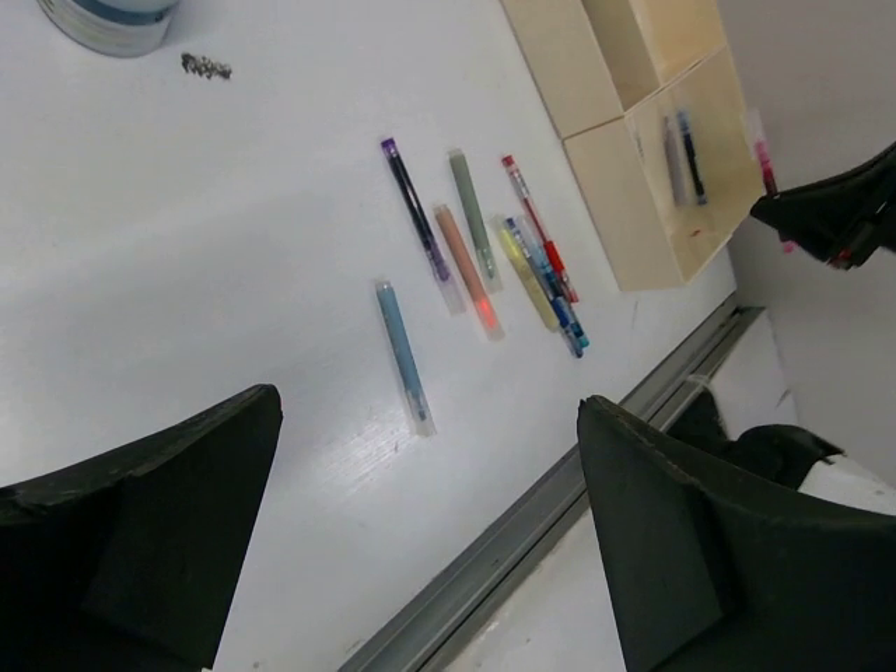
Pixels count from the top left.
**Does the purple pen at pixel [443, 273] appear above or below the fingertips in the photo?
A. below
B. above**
B

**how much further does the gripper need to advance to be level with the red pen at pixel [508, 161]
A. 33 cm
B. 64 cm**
A

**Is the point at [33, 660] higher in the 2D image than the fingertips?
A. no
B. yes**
A

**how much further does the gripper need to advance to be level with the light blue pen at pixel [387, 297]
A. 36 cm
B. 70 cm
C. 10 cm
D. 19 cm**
D

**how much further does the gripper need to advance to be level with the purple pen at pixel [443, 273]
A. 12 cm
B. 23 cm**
B

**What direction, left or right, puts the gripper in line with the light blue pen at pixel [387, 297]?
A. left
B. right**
A

